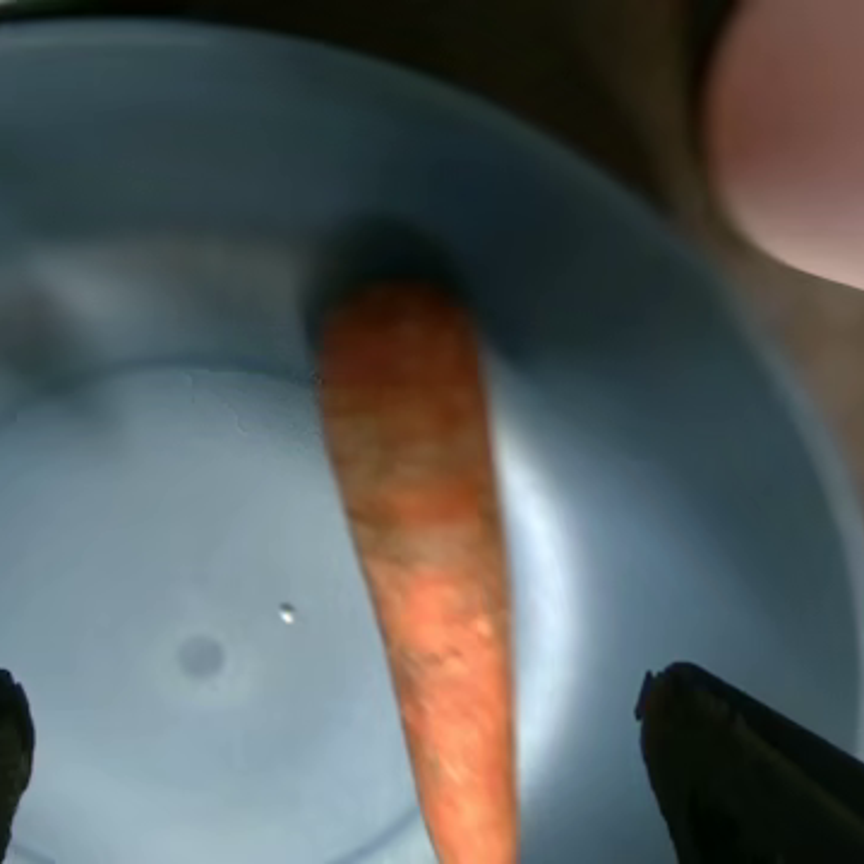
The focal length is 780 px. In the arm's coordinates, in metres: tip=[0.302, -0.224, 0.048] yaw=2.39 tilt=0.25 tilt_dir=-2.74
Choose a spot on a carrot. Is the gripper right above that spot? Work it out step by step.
Carrot: at (402, 382)
Spot straight below the gripper: (295, 547)
Offset right in the picture ≈ 0.013 m
Offset up in the picture ≈ 0.036 m
Picture right, in the arm's axes = (cos(yaw), sin(yaw)) = (cos(2.39), sin(2.39)) = (-0.731, 0.683)
Picture up, in the arm's axes = (-sin(yaw), cos(yaw)) = (-0.683, -0.731)
Move = offset right × picture right + offset up × picture up = 0.013 × (-0.731, 0.683) + 0.036 × (-0.683, -0.731) = (-0.034, -0.017) m
Target = tip + move = (0.302, -0.224) + (-0.034, -0.017) = (0.268, -0.241) m
Length of the move = √((-0.034)² + (-0.017)²) = 0.038 m
Lined up (within 0.02 m)? 0.038 ≥ 0.02, so no
